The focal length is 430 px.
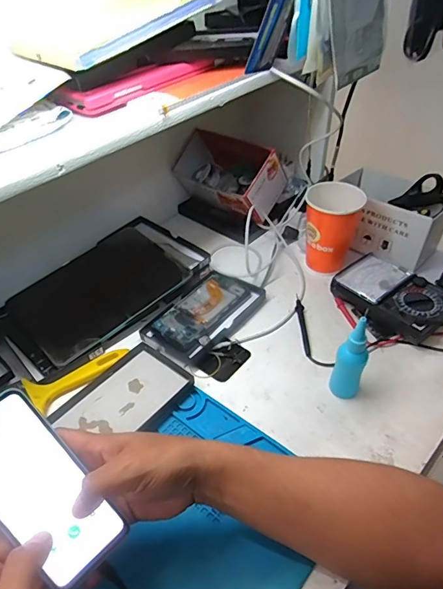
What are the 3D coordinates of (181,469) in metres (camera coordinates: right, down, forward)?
(-0.034, 0.147, 0.345)

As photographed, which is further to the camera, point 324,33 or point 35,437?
point 324,33

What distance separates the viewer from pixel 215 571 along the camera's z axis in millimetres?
386

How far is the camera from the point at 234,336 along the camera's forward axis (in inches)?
24.29

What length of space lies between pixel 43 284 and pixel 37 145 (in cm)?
28.8

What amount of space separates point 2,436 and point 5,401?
2.9 cm

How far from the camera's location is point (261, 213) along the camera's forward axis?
755 mm

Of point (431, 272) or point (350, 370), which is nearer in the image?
point (350, 370)

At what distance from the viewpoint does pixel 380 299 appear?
0.60m

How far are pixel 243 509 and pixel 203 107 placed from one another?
465mm

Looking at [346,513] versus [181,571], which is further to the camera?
[181,571]

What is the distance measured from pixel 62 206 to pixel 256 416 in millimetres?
474

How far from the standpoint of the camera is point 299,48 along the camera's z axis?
46.1 centimetres

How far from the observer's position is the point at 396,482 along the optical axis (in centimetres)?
36.4

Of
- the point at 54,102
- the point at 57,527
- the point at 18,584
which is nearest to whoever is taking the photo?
the point at 18,584

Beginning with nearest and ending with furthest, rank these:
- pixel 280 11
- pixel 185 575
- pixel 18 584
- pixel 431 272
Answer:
pixel 18 584 → pixel 185 575 → pixel 280 11 → pixel 431 272

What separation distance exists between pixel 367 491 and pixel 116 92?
50.8cm

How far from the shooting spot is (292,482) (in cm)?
35.9

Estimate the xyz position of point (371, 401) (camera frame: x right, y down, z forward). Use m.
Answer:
(0.185, 0.134, 0.528)

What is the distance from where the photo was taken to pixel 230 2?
31.03 inches

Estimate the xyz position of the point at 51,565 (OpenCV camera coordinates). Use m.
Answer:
(-0.140, 0.223, 0.327)

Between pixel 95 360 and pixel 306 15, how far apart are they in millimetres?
455

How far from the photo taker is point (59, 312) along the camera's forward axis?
0.64m
